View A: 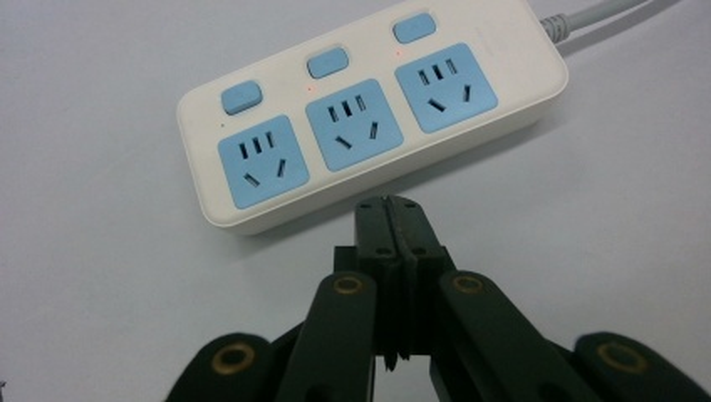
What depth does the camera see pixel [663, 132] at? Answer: 6.8 in.
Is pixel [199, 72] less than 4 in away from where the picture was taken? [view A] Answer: No.
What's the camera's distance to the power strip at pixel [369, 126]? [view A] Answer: 6.1 in.
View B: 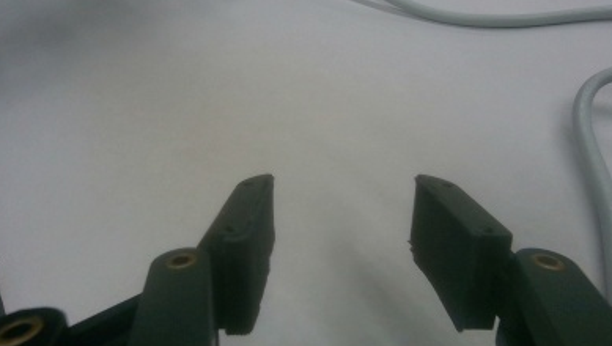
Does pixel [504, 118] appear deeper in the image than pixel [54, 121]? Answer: No.
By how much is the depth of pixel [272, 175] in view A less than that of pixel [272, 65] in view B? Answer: 3.0 in.
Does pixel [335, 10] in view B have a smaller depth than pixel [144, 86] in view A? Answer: No.
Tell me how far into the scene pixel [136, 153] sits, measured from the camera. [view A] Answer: 7.9 in.
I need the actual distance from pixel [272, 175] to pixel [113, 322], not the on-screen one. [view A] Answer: 4.5 in.
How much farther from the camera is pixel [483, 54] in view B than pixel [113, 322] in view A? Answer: 1.2 in.
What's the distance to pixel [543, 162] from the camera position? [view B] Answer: 6.4 in.
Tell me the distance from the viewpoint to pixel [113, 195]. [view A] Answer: 7.7 in.
